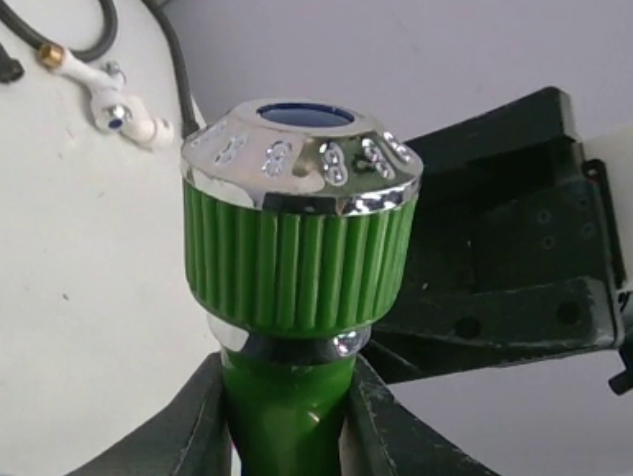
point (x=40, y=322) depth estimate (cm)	47.7
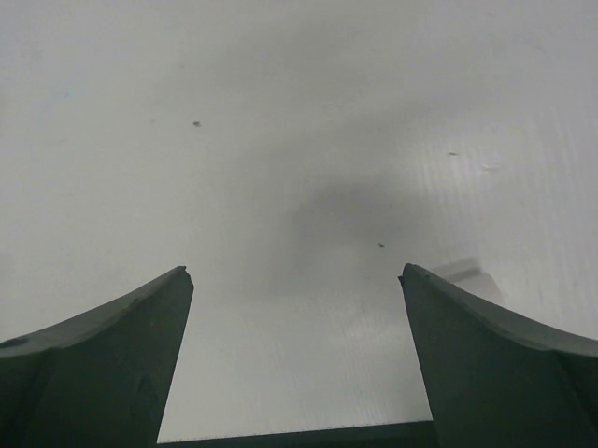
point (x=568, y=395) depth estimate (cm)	5.9
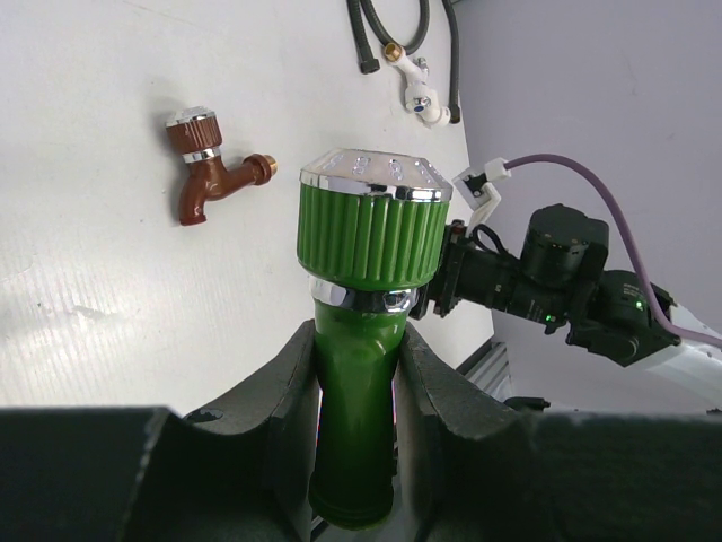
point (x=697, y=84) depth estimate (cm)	70.5
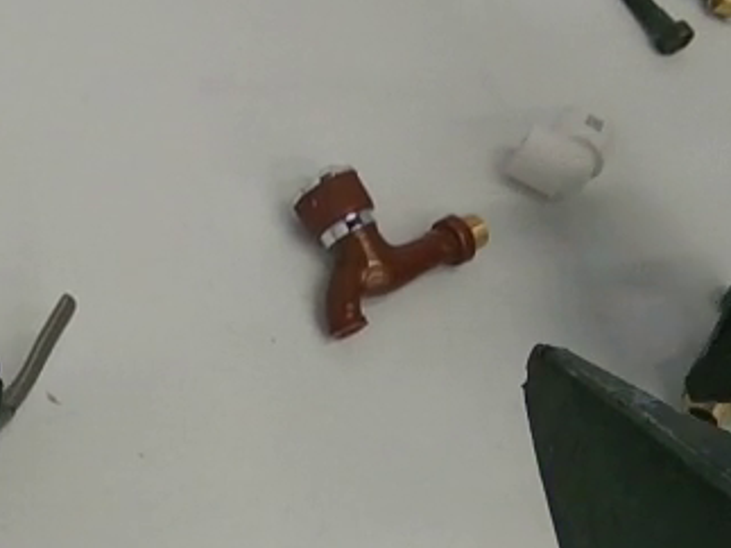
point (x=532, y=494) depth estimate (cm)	43.5
